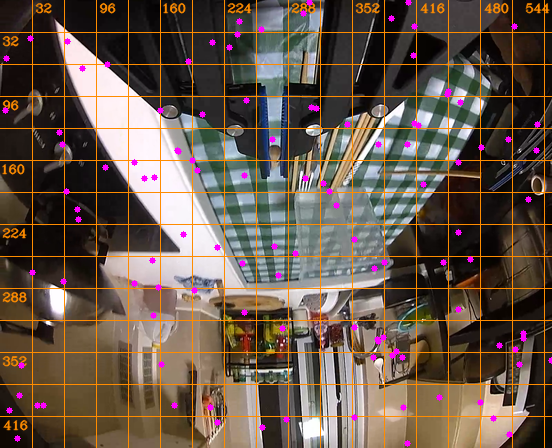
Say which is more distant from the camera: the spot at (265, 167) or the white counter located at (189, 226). The white counter located at (189, 226) is deeper.
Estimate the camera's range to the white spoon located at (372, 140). The depth is 276 mm.
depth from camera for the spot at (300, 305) About 1121 mm from the camera.
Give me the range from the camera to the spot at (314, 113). Close to 73 mm.
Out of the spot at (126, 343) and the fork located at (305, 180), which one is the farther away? The more distant is the spot at (126, 343).
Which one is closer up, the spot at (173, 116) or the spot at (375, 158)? Should be the spot at (173, 116).
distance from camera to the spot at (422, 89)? Approximately 196 mm.
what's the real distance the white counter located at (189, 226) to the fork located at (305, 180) 220 mm or so.
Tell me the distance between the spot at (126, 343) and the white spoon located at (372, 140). Looks like 1021 mm.
